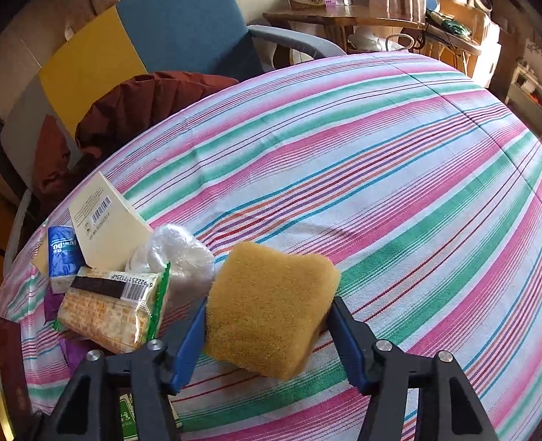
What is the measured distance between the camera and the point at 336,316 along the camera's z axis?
0.089m

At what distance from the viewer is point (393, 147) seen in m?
0.170

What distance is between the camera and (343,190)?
6.17 inches

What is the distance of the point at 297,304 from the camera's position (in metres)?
0.090

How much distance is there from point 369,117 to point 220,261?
195 millimetres

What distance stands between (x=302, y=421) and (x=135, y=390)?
9.3cm

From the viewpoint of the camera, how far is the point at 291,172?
6.84 inches

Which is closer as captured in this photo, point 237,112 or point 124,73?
point 237,112

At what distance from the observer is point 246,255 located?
0.109 m

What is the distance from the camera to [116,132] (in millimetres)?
370

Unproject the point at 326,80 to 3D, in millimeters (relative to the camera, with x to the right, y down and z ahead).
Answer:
(71, -183, 246)

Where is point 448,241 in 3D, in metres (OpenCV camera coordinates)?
(0.123, 0.011, 0.119)

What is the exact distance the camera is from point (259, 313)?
9.1cm

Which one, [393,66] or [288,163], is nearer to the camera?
[288,163]

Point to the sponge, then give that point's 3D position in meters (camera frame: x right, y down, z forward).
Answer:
(271, 307), at (0.000, 0.037, 0.092)

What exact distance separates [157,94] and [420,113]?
17.06 inches

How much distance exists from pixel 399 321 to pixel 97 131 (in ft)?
1.870

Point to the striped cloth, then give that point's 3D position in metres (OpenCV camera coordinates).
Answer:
(380,175), at (0.084, -0.036, 0.157)

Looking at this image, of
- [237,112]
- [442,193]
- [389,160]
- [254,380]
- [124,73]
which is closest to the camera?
[254,380]
